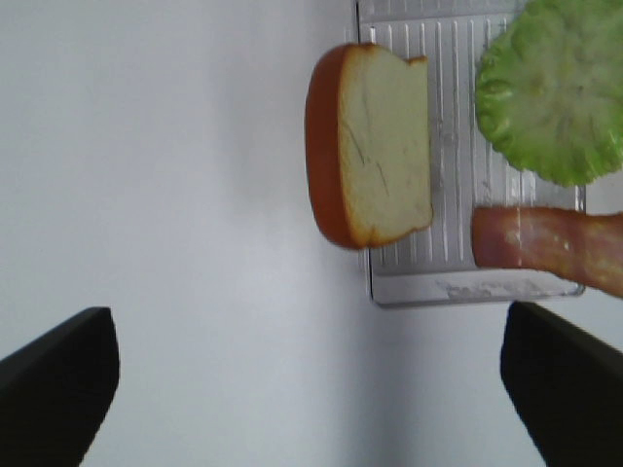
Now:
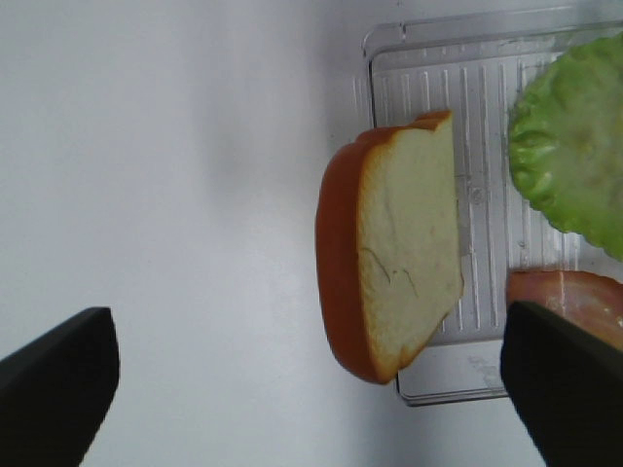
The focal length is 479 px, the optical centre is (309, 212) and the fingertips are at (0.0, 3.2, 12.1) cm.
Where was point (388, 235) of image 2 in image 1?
[364, 125]
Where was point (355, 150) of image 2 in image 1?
[339, 47]
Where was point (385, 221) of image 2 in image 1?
[362, 113]
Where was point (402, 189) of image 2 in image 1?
[378, 95]
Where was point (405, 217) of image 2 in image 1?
[380, 120]
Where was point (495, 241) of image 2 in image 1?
[463, 181]
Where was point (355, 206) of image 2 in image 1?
[337, 85]
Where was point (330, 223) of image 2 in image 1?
[318, 99]
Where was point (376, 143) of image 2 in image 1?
[356, 46]
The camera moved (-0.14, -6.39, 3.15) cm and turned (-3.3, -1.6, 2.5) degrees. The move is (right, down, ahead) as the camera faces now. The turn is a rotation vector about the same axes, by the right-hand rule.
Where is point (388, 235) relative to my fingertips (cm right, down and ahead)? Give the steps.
In image 1: (364, 125)
Lens distortion: small
With the camera's turn undone = (364, 125) rotated by (3.3, 1.6, -2.5) degrees = (374, 93)
Shift in y = 93 − 235 = -142 px
Pixels from centre = 93 − 212 = -119 px
Depth = (focal length × move down − pixels from centre × move ahead) / shift = (479 × (-6.39) − (-119) × 3.15) / (-142) = (-3060.81 − (-374.85)) / (-142) = -2685.96 / (-142) = 18.9 cm
Right of the camera = (x − centre x) × depth / focal length = (388 − 309) × 18.9 / 479 = 3.1 cm
Down from the camera = (y − centre y) × depth / focal length = (235 − 212) × 18.9 / 479 = 0.9 cm
Offset = (right, down, depth) − fingertips = (3.1, 0.9, 18.9) − (0.0, 3.2, 12.1) = (3.1, -2.3, 6.8) cm
If I closed now, would that point be between the fingertips? no
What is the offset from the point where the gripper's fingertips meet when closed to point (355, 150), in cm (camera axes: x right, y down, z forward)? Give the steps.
In image 1: (339, 47)
Lens distortion: small
With the camera's turn undone = (339, 47) rotated by (3.3, 1.6, -2.5) degrees = (345, 14)
Shift in y = 14 − 150 = -136 px
Pixels from centre = 14 − 212 = -198 px
Depth = (focal length × move down − pixels from centre × move ahead) / shift = (479 × (-6.39) − (-198) × 3.15) / (-136) = (-3060.81 − (-623.7)) / (-136) = -2437.11 / (-136) = 17.9 cm
Right of the camera = (x − centre x) × depth / focal length = (355 − 309) × 17.9 / 479 = 1.7 cm
Down from the camera = (y − centre y) × depth / focal length = (150 − 212) × 17.9 / 479 = -2.3 cm
Offset = (right, down, depth) − fingertips = (1.7, -2.3, 17.9) − (0.0, 3.2, 12.1) = (1.7, -5.5, 5.8) cm
If I closed now, would that point be between the fingertips? no
